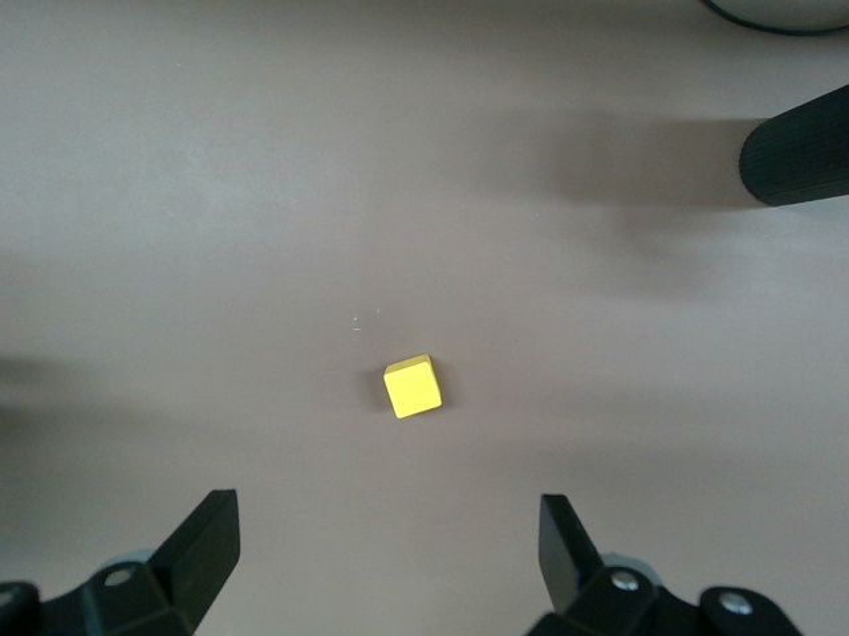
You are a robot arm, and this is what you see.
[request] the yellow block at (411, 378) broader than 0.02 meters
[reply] Yes
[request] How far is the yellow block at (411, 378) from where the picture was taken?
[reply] The camera is 53.1 centimeters from the yellow block at (411, 378).
